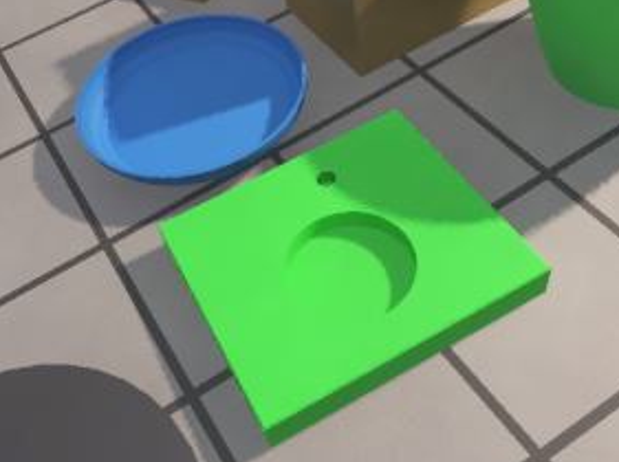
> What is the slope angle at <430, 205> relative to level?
0°
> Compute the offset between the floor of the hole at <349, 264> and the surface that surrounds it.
0.6 centimeters
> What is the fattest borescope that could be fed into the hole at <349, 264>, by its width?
3.4 centimeters
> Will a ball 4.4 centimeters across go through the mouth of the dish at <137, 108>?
yes
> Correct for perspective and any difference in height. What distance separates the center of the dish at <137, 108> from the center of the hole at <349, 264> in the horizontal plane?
8.6 centimeters
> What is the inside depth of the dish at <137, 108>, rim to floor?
1.0 centimeters
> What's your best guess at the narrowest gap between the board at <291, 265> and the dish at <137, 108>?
0.7 centimeters
